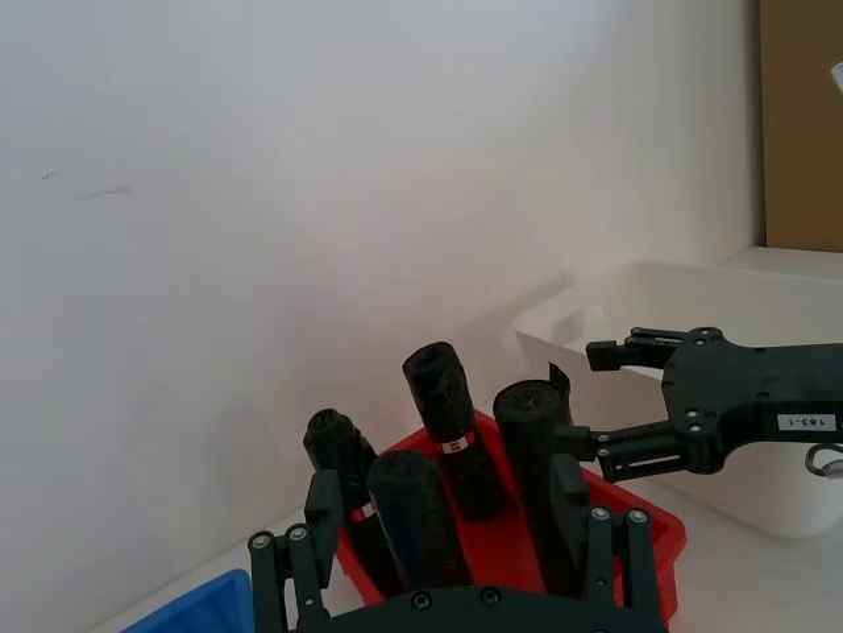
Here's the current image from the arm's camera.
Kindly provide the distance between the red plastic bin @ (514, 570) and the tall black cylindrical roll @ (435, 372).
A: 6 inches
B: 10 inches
A
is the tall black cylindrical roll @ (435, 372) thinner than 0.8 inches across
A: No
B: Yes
A
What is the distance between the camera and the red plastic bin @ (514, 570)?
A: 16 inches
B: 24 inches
A
